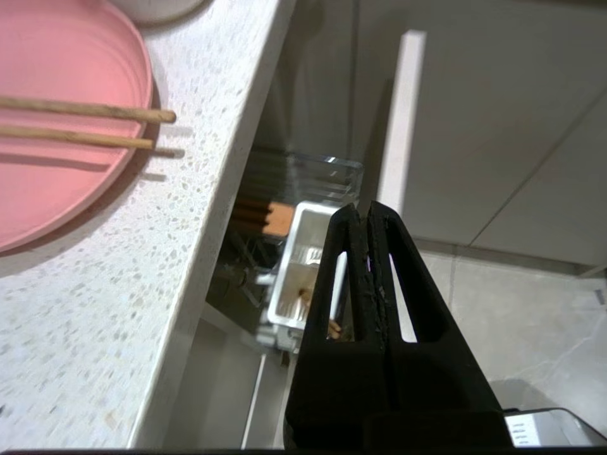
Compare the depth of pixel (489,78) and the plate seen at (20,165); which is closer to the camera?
plate seen at (20,165)
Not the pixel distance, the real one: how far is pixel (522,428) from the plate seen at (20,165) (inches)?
30.4
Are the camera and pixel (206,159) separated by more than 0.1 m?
Yes.
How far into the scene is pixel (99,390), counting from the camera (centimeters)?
22.9
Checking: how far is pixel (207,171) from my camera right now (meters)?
0.287
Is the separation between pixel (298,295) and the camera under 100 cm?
Yes.
